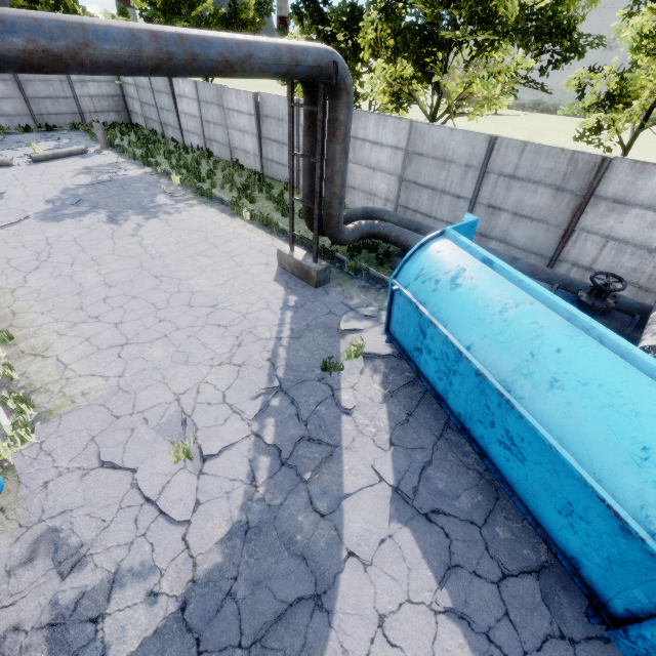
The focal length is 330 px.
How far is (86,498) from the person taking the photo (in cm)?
479

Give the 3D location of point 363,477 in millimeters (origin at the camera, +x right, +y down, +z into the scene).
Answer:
(567, 2391, 5258)

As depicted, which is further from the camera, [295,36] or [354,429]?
[295,36]

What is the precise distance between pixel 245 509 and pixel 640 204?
11.2 metres

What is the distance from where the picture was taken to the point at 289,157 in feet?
27.4

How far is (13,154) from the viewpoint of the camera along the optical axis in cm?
1806

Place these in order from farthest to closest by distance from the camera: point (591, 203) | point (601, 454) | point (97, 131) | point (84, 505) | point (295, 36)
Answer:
point (295, 36), point (97, 131), point (591, 203), point (84, 505), point (601, 454)

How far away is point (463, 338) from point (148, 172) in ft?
60.8

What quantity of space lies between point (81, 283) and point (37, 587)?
7392mm

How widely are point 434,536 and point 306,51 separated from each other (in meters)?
8.47

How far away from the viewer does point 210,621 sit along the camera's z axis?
12.6 feet

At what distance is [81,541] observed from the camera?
14.4 ft

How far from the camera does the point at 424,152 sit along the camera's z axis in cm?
1117

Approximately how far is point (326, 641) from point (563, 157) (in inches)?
447

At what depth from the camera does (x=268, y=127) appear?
16078 mm

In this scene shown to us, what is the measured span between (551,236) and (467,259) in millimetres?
6088

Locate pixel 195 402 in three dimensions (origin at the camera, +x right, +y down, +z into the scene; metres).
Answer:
(-2.51, 1.41, 6.21)

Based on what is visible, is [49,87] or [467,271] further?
[49,87]

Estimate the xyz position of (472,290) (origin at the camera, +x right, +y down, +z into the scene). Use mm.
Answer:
(2238, -581, 5098)

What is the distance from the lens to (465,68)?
11.7 meters

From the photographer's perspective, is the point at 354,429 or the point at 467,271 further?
the point at 354,429

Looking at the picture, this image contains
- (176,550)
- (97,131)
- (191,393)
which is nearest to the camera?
(176,550)

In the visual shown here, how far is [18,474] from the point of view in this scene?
5.00m
